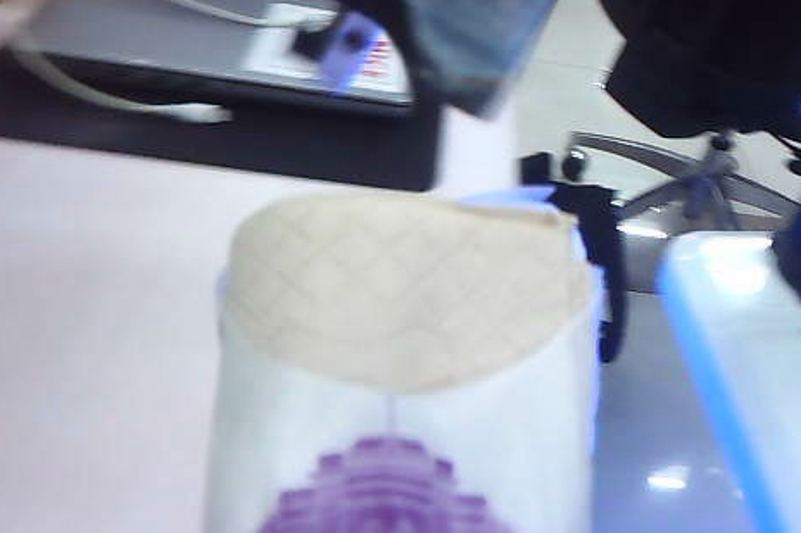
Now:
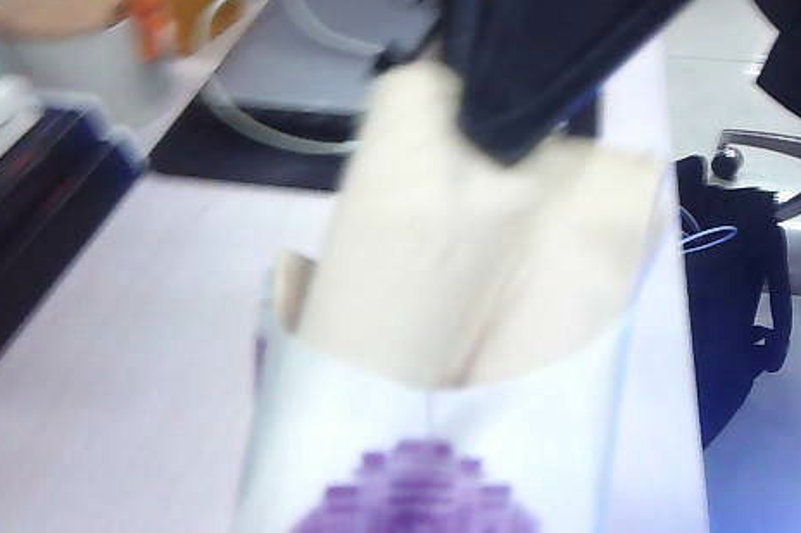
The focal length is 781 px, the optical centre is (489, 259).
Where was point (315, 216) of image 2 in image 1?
[134, 183]
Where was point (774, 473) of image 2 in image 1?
[607, 460]
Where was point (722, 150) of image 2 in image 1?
[570, 152]
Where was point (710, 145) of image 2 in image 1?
[559, 146]
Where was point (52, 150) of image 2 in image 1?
out of view
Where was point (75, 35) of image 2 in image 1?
out of view
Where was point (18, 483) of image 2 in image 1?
out of view
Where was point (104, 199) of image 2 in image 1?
out of view
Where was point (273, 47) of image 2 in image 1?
out of view
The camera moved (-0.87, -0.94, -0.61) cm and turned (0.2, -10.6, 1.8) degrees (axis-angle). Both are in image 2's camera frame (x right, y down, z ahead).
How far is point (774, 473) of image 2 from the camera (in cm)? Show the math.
In image 1: (607, 460)
Lens distortion: small
Corrected for the turn = (607, 460) rotated by (-0.2, 10.6, -1.8) degrees = (768, 466)
Shift in y = 466 - 473 = -7 px, too small to triangulate
Estimated depth ≈ 115.9 cm
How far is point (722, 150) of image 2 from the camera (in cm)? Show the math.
In image 1: (570, 152)
Lens distortion: small
Corrected for the turn = (570, 152) rotated by (-0.2, 10.6, -1.8) degrees = (717, 146)
Shift in x = 717 - 722 = -5 px, too small to triangulate
Estimated depth ≈ 167.6 cm
